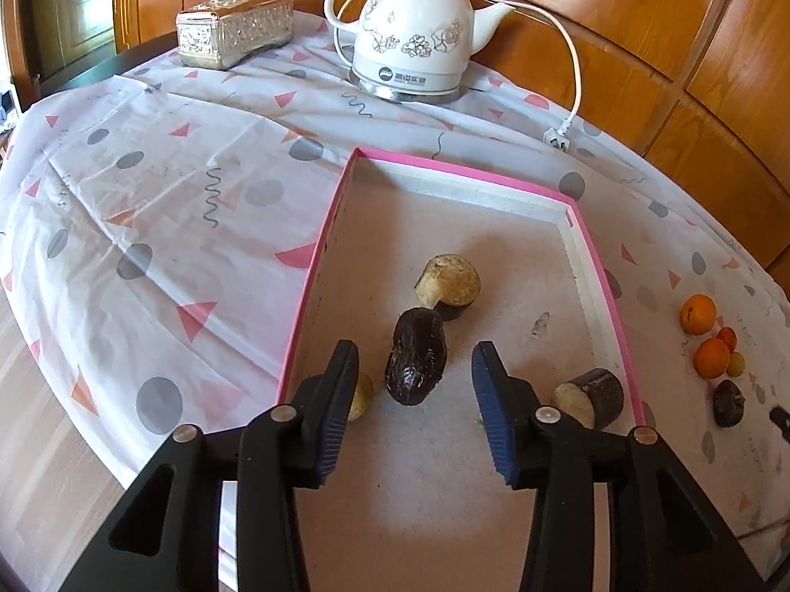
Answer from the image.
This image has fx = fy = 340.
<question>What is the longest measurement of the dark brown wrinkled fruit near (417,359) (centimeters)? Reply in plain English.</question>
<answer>In real life, the dark brown wrinkled fruit near (417,359) is about 4.4 cm long.</answer>
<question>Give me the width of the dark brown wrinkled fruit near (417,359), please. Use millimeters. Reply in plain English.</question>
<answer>Edge to edge, the dark brown wrinkled fruit near (417,359) spans 24 mm.</answer>
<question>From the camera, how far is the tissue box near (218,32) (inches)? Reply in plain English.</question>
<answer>From the lens, the tissue box near (218,32) is about 12.9 in away.</answer>
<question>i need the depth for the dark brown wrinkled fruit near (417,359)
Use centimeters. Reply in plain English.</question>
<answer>Seen from the camera, the dark brown wrinkled fruit near (417,359) lies at a depth of 13.6 cm.</answer>
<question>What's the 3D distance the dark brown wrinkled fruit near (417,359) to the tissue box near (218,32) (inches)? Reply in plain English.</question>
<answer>As the crow flies, the dark brown wrinkled fruit near (417,359) to the tissue box near (218,32) is 19.0 in.</answer>
